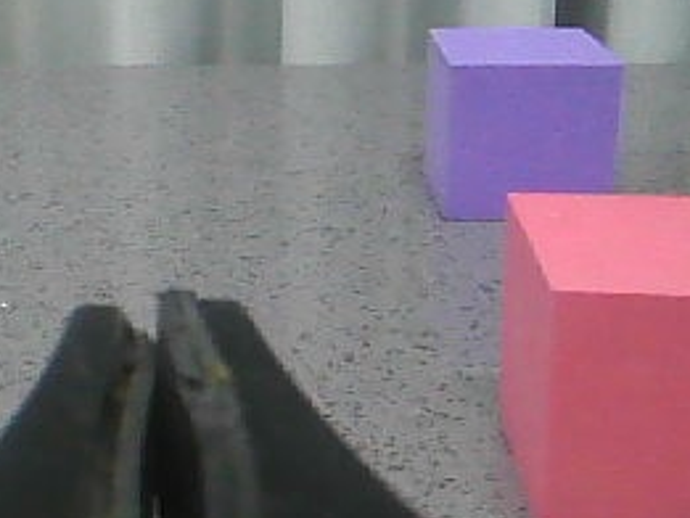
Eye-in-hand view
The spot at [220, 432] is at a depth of 9.4 cm.
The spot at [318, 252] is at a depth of 46.4 cm.
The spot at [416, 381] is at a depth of 37.9 cm.
